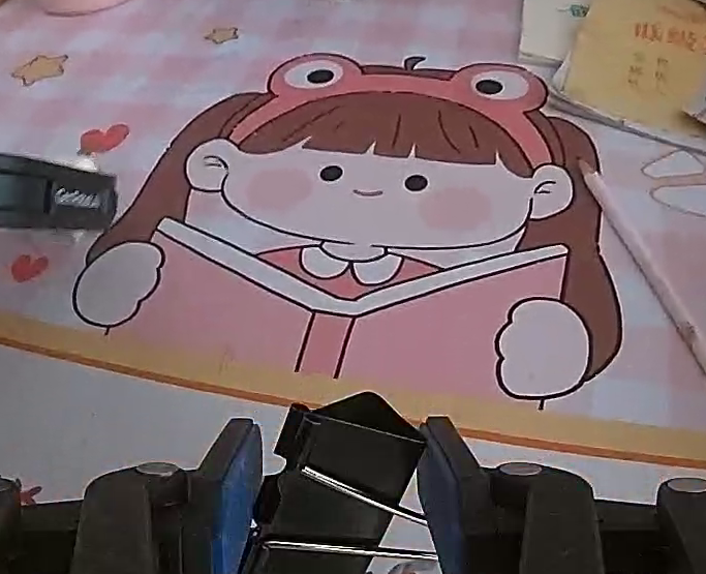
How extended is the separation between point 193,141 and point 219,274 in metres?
0.09

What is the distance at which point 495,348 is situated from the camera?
0.840ft

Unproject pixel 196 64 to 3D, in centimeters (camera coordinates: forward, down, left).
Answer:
(40.1, -12.0, 8.4)

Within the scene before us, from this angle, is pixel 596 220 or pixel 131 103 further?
pixel 131 103

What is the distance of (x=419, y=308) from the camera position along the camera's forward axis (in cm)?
27.1

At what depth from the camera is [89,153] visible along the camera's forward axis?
13.70 inches

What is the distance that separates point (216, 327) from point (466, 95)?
177 mm

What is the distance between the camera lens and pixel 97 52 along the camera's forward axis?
0.42 m

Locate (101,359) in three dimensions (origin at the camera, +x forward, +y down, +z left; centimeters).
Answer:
(26.0, 2.6, 8.8)

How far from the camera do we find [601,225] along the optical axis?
0.967ft

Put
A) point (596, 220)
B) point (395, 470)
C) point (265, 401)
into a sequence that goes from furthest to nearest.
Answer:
point (596, 220) → point (265, 401) → point (395, 470)

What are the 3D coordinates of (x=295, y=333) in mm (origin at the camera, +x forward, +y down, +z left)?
(265, 16, 20)

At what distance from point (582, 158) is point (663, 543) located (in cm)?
26.7

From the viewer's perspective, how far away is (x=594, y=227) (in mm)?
295

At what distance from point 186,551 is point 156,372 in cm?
16.8

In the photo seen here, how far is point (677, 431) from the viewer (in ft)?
0.75

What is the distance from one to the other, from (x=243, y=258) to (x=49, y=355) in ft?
0.27

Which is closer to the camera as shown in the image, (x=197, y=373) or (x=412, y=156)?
(x=197, y=373)

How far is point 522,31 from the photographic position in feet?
1.31

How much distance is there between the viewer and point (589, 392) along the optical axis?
241 millimetres

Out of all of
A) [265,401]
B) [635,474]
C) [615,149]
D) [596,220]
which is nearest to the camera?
[635,474]

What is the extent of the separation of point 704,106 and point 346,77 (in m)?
0.18
